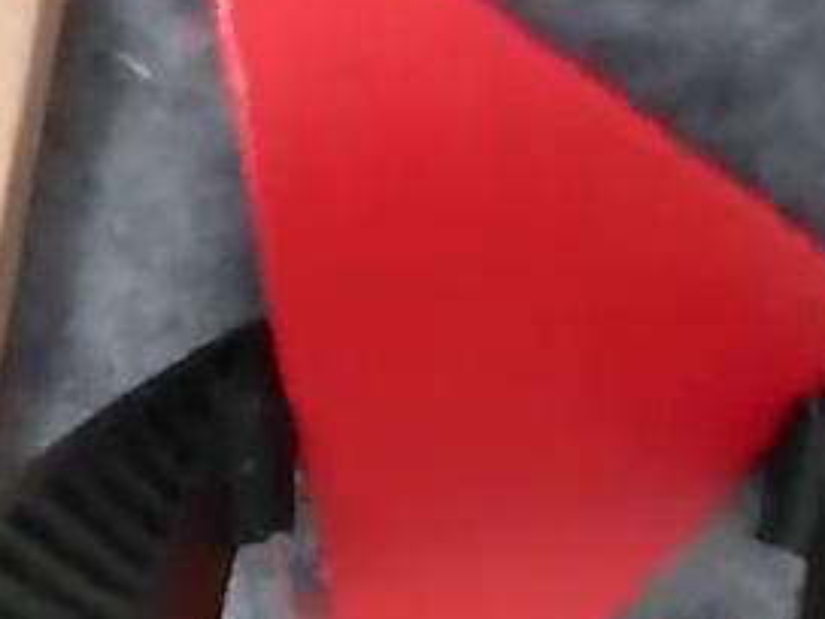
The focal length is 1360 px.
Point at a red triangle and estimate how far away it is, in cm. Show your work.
Pixel: (550, 329)
Opposite edges: (274, 325), (796, 229)
Size in the image = sqrt((796 - 274)^2 + (325 - 229)^2) = 531 px
True size: about 4.1 cm
Distance = focal length * true size / size in the image = 1360 * 4.1 / 531 = 10.5 cm
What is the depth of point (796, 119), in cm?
10.9
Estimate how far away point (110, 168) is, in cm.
11.3
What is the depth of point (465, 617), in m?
0.12
